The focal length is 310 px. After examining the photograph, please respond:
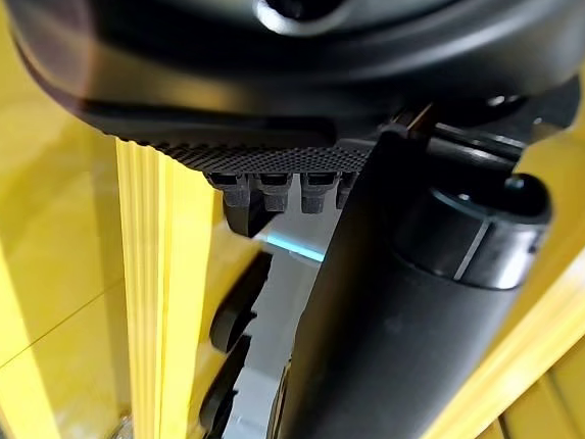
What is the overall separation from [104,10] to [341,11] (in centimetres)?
3.3

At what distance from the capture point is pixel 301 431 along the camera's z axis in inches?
3.03

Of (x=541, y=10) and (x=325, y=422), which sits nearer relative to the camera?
(x=541, y=10)

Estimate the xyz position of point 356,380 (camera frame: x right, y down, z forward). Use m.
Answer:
(0.013, 0.034, 0.063)

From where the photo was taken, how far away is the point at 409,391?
61mm

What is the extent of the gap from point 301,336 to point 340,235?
2.9 cm

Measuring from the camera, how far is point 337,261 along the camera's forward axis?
6.3cm

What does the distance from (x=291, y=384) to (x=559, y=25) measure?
0.279 feet

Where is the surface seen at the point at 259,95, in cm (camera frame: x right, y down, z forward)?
(-0.6, -2.1, 5.4)

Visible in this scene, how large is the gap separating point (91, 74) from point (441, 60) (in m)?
0.055

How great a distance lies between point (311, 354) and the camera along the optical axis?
0.069m

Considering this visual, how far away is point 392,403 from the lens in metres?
0.063

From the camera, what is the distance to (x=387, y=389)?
62 millimetres

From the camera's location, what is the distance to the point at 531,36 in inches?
1.60

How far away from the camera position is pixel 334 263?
0.212ft

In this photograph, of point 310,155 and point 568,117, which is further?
point 310,155

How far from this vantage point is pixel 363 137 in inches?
2.65

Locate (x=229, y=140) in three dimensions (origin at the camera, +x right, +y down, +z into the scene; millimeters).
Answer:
(-15, -19, 75)

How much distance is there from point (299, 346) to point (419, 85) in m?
0.062

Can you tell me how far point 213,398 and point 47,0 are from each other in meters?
0.832

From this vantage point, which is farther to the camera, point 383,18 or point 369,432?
point 369,432
